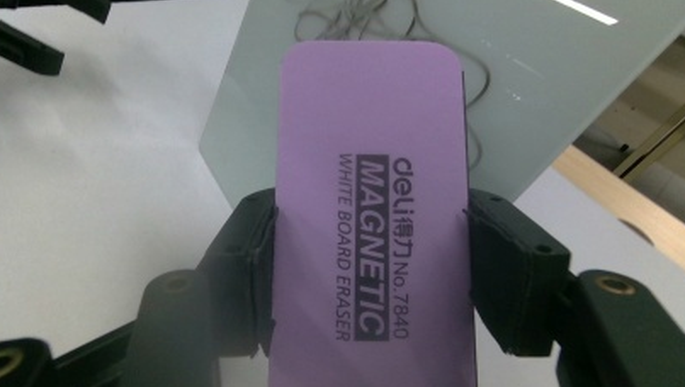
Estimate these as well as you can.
Depth reading at the eraser near (371, 219)?
Answer: 8.8 cm
The surface at (459, 99) is how far from the camera?
Answer: 9.0 cm
What's farther from the viewpoint: the scribble near (376, 11) or the surface at (395, 294)?
Answer: the scribble near (376, 11)
The surface at (128, 116) and the surface at (325, 46): which of them is farther from the lens?
Answer: the surface at (128, 116)
